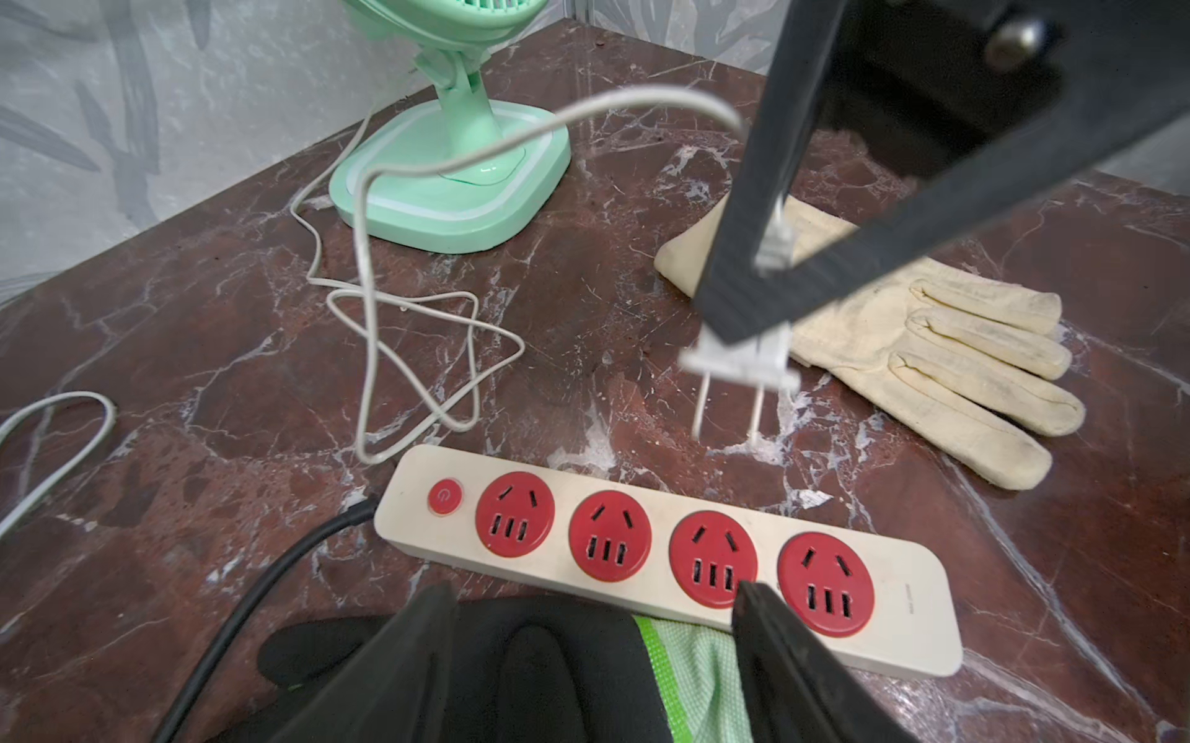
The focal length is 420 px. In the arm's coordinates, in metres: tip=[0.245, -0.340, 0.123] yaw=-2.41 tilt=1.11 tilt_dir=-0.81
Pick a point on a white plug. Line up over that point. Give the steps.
White plug: at (741, 364)
Going straight down, the gripper lands at: (604, 648)
Gap right in the image ≈ 0.036 m
Gap up in the image ≈ 0.042 m
Image right, in the arm's axes = (cos(yaw), sin(yaw)) = (cos(-2.41), sin(-2.41)) = (-0.744, -0.668)
Image up, in the arm's axes = (-sin(yaw), cos(yaw)) = (0.668, -0.744)
Move = gap right · image right + gap up · image up = 0.036 · (-0.744, -0.668) + 0.042 · (0.668, -0.744) = (0.001, -0.055) m
Target = tip + move = (0.245, -0.340) + (0.001, -0.055) = (0.246, -0.395) m
Length of the move = √(0.001² + (-0.055)²) = 0.055 m
Lined up already (within 0.02 m)? 0.055 ≥ 0.02, so no
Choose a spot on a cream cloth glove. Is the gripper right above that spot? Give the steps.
Cream cloth glove: at (933, 360)
Going straight down, the gripper lands at: (604, 648)
Gap right in the image ≈ 0.196 m
Gap up in the image ≈ 0.133 m
Image right, in the arm's axes = (cos(yaw), sin(yaw)) = (cos(-2.41), sin(-2.41)) = (-0.744, -0.668)
Image up, in the arm's axes = (-sin(yaw), cos(yaw)) = (0.668, -0.744)
Move = gap right · image right + gap up · image up = 0.196 · (-0.744, -0.668) + 0.133 · (0.668, -0.744) = (-0.057, -0.230) m
Target = tip + move = (0.245, -0.340) + (-0.057, -0.230) = (0.188, -0.570) m
Length of the move = √((-0.057)² + (-0.230)²) = 0.237 m
Lined up (within 0.02 m)? 0.237 ≥ 0.02, so no
